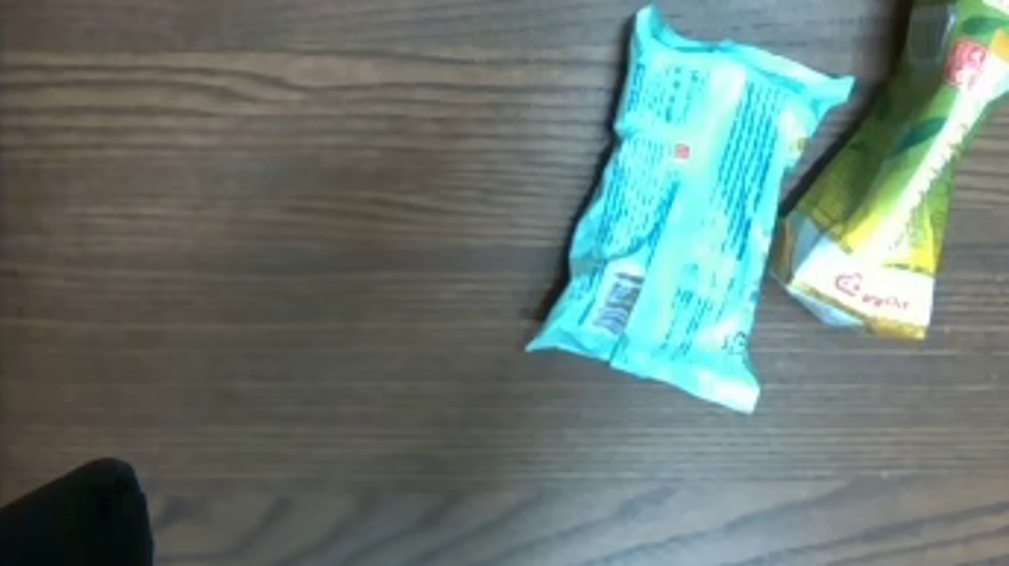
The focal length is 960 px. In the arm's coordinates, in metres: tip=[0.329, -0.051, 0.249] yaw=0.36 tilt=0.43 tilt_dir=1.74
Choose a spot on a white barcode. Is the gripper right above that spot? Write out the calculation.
White barcode: pixel (623, 283)
Spot straight below the gripper: (567, 252)
Error right in the picture ≈ 0.019 m
Error up in the picture ≈ -0.009 m
Picture right, in the arm's axes = (cos(yaw), sin(yaw)) = (cos(0.36), sin(0.36)) = (0.936, 0.352)
Picture up, in the arm's axes = (-sin(yaw), cos(yaw)) = (-0.352, 0.936)
Move = error right * picture right + error up * picture up = 0.019 * (0.936, 0.352) + (-0.009) * (-0.352, 0.936) = (0.021, -0.002) m
New position = tip + move = (0.329, -0.051) + (0.021, -0.002) = (0.350, -0.053) m
Length of the move = sqrt(0.021^2 + (-0.002)^2) = 0.021 m
Lined up (within 0.02 m)? 0.021 >= 0.02, so no
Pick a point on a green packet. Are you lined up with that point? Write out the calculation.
Green packet: pixel (1001, 27)
Spot straight below the gripper: (567, 252)
Error right in the picture ≈ 0.132 m
Error up in the picture ≈ 0.075 m
Picture right, in the arm's axes = (cos(yaw), sin(yaw)) = (cos(0.36), sin(0.36)) = (0.936, 0.352)
Picture up, in the arm's axes = (-sin(yaw), cos(yaw)) = (-0.352, 0.936)
Move = error right * picture right + error up * picture up = 0.132 * (0.936, 0.352) + 0.075 * (-0.352, 0.936) = (0.097, 0.117) m
New position = tip + move = (0.329, -0.051) + (0.097, 0.117) = (0.426, 0.066) m
Length of the move = sqrt(0.097^2 + 0.117^2) = 0.152 m
Lined up (within 0.02 m)? 0.152 >= 0.02, so no
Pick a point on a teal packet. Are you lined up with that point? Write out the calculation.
Teal packet: pixel (723, 112)
Spot straight below the gripper: (567, 252)
Error right in the picture ≈ 0.053 m
Error up in the picture ≈ 0.050 m
Picture right, in the arm's axes = (cos(yaw), sin(yaw)) = (cos(0.36), sin(0.36)) = (0.936, 0.352)
Picture up, in the arm's axes = (-sin(yaw), cos(yaw)) = (-0.352, 0.936)
Move = error right * picture right + error up * picture up = 0.053 * (0.936, 0.352) + 0.050 * (-0.352, 0.936) = (0.032, 0.065) m
New position = tip + move = (0.329, -0.051) + (0.032, 0.065) = (0.361, 0.014) m
Length of the move = sqrt(0.032^2 + 0.065^2) = 0.072 m
Lined up (within 0.02 m)? 0.072 >= 0.02, so no
